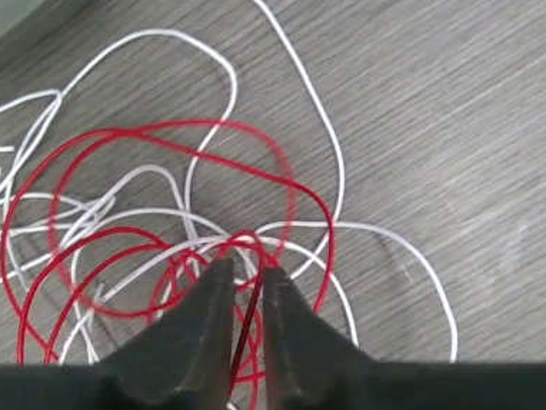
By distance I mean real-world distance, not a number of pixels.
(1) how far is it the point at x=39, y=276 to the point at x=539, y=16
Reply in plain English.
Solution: Going straight from the point at x=39, y=276 to the point at x=539, y=16 covers 0.208 m.
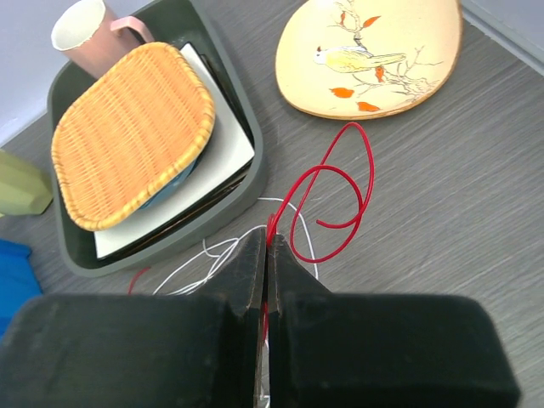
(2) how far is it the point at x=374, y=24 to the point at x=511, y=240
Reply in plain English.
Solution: Going straight from the point at x=374, y=24 to the point at x=511, y=240 covers 0.274 m.
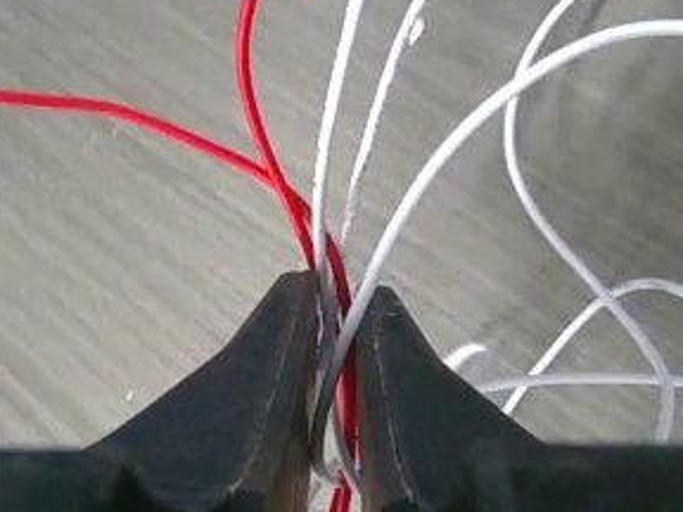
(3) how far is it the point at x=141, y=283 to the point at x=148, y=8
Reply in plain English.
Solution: Going straight from the point at x=141, y=283 to the point at x=148, y=8 covers 0.074 m.
